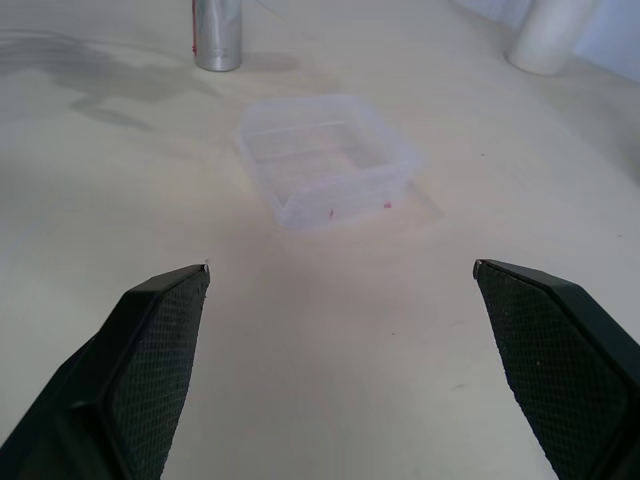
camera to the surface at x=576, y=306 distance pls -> Maybe 6.9 cm.
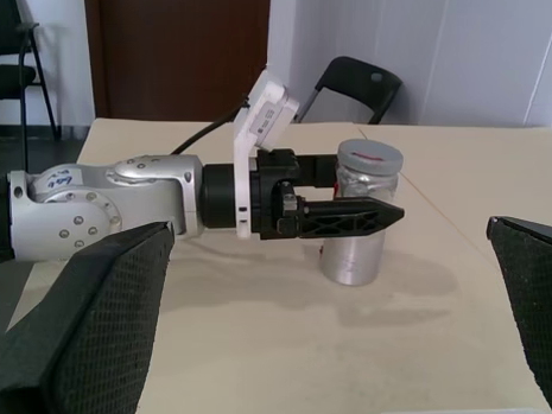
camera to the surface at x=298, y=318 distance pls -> Maybe 33.7 cm.
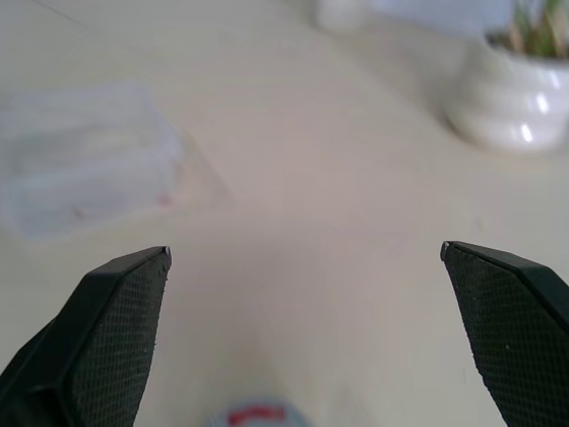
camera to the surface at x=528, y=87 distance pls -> Maybe 31.4 cm.
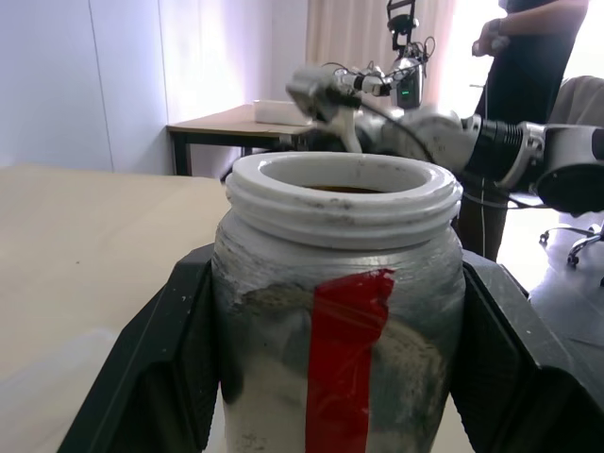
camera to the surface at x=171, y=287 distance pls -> Maybe 7.1 cm.
